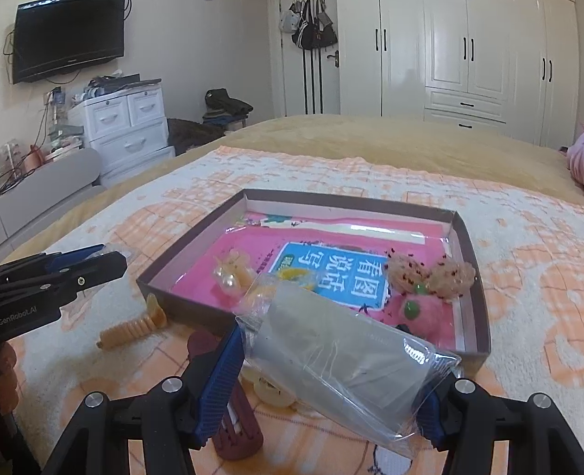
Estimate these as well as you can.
From the camera's viewpoint, the farther of the shallow brown cardboard box at [474, 288] and the point at [335, 91] is the point at [335, 91].
Taking depth into account, the ribbed amber hair clip at [134, 329] and the shallow brown cardboard box at [474, 288] are 303 millimeters apart.
Depth comparison of the ribbed amber hair clip at [134, 329] and the point at [356, 37]: the farther is the point at [356, 37].
